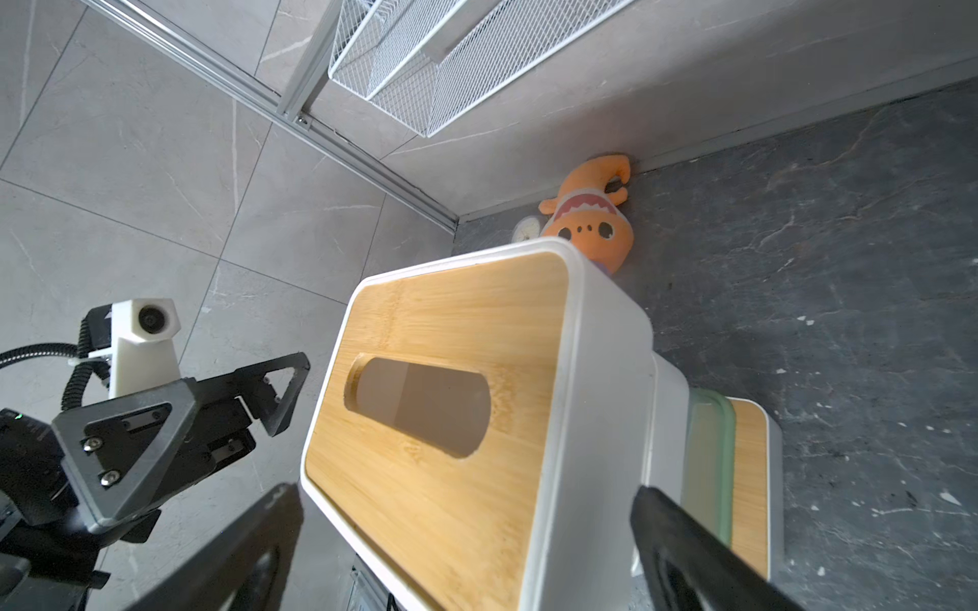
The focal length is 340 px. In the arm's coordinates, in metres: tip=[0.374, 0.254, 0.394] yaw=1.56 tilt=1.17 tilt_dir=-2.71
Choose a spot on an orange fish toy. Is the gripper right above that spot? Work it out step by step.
Orange fish toy: at (589, 221)
Spot straight below the gripper: (503, 503)
Gap right in the picture ≈ -0.059 m (measured in the arm's xy plane; from this camera angle, the point appears right of the landing spot)
Gap up in the picture ≈ 0.315 m
Picture right, in the arm's axes = (cos(yaw), sin(yaw)) = (cos(1.56), sin(1.56)) = (0.011, 1.000)
Picture up, in the arm's axes = (-sin(yaw), cos(yaw)) = (-1.000, 0.011)
Move = gap right × picture right + gap up × picture up = -0.059 × (0.011, 1.000) + 0.315 × (-1.000, 0.011) = (-0.316, -0.056) m
Target = tip + move = (0.374, 0.254) + (-0.316, -0.056) = (0.058, 0.198) m
Distance to move = √((-0.316)² + (-0.056)²) = 0.321 m
Lined up (within 0.02 m)? 0.321 ≥ 0.02, so no
